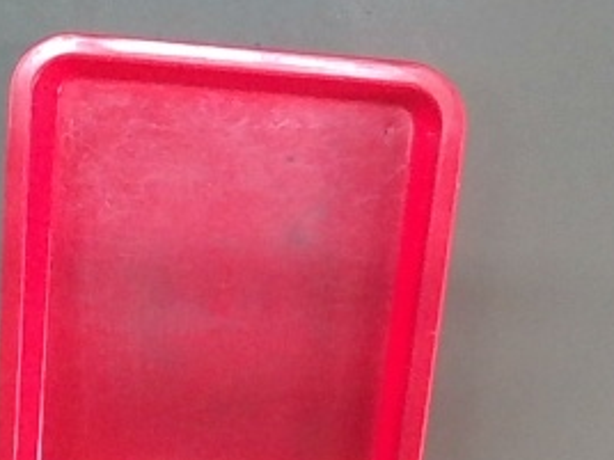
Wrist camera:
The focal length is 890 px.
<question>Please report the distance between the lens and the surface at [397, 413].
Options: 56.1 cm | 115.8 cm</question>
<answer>56.1 cm</answer>
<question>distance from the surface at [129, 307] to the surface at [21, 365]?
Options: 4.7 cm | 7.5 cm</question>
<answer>7.5 cm</answer>
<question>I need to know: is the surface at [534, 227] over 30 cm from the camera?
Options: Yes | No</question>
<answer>Yes</answer>
